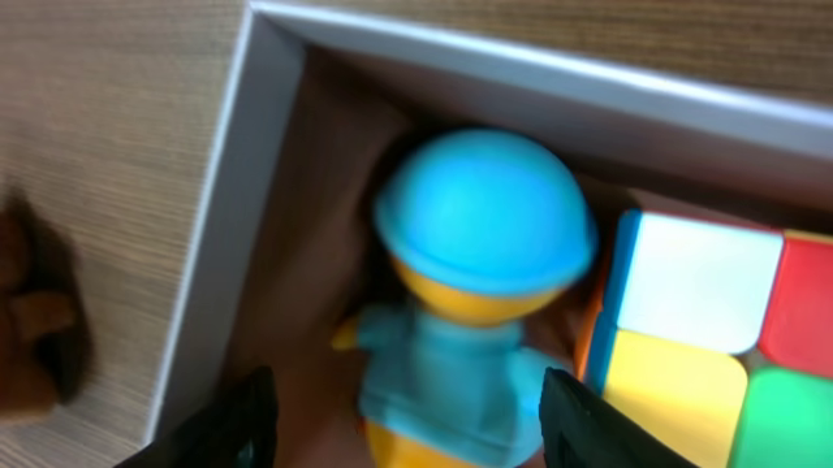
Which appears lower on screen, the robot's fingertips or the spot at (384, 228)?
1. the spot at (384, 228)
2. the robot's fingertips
2
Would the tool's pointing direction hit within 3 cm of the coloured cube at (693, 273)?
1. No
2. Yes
1
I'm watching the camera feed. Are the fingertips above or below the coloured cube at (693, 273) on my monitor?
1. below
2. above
1
